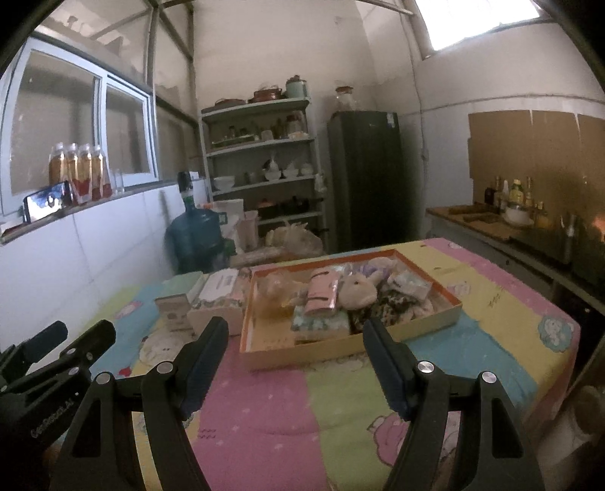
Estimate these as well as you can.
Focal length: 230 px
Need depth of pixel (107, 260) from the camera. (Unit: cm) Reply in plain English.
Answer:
The distance from the camera to pixel (107, 260) is 52.8 cm.
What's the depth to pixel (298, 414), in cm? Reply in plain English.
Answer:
The estimated depth of pixel (298, 414) from the camera is 19.6 cm.
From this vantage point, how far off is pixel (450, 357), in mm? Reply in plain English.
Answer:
Seen from the camera, pixel (450, 357) lies at a depth of 219 mm.
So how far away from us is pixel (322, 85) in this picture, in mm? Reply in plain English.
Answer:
Relative to the camera, pixel (322, 85) sits at a depth of 1937 mm.
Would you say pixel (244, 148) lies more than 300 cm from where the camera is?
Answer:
No.
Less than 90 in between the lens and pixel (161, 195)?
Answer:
Yes.
